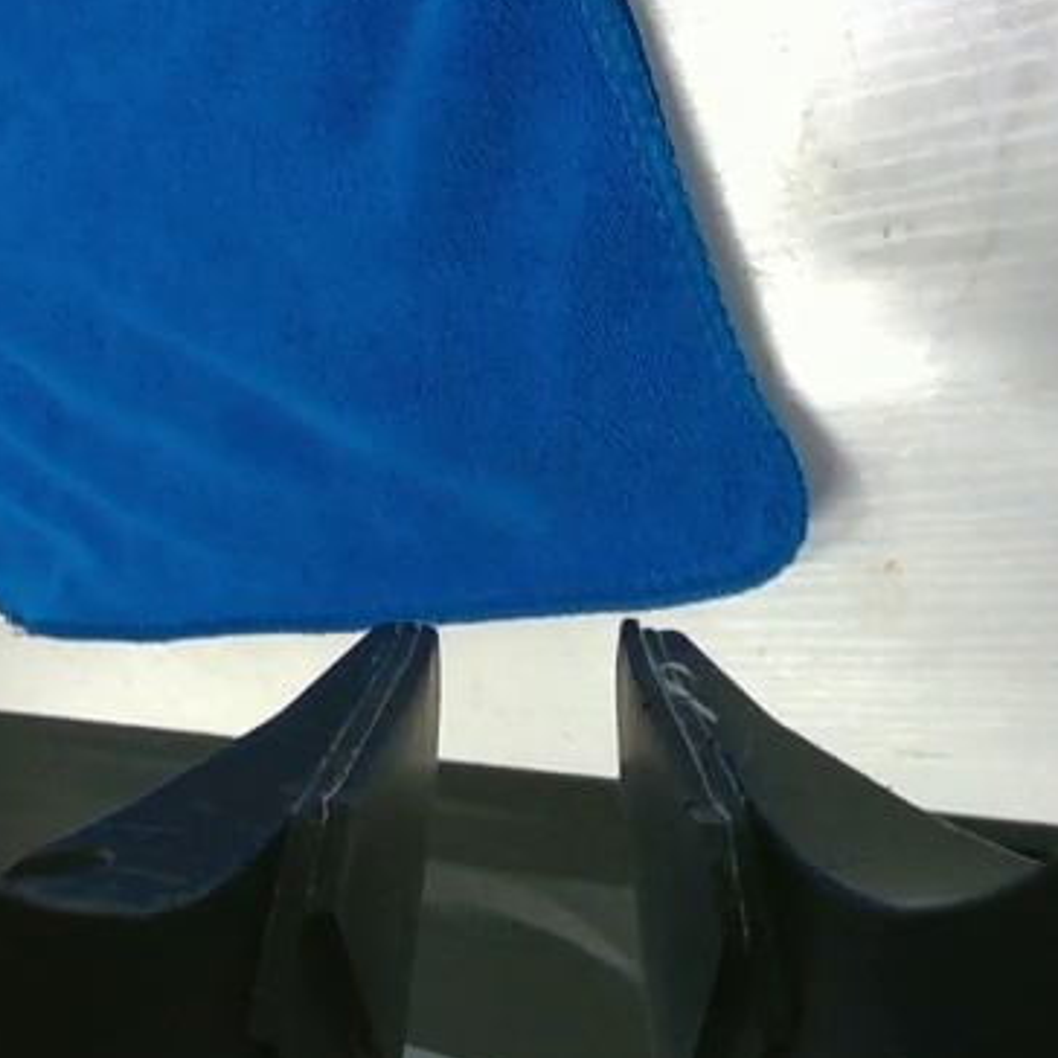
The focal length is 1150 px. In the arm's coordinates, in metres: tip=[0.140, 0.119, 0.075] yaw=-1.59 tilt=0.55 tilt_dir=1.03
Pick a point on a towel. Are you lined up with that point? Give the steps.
Towel: pixel (190, 167)
Where the gripper would land: (702, 396)
Offset right in the image ≈ -0.111 m
Offset up in the image ≈ 0.024 m
Image right, in the arm's axes = (cos(yaw), sin(yaw)) = (cos(-1.59), sin(-1.59)) = (-0.019, -1.000)
Image up, in the arm's axes = (-sin(yaw), cos(yaw)) = (1.000, -0.019)
Move = offset right * image right + offset up * image up = -0.111 * (-0.019, -1.000) + 0.024 * (1.000, -0.019) = (0.026, 0.111) m
New position = tip + move = (0.140, 0.119) + (0.026, 0.111) = (0.166, 0.230) m
Length of the move = sqrt(0.026^2 + 0.111^2) = 0.114 m
Lined up (within 0.02 m)? 0.114 >= 0.02, so no
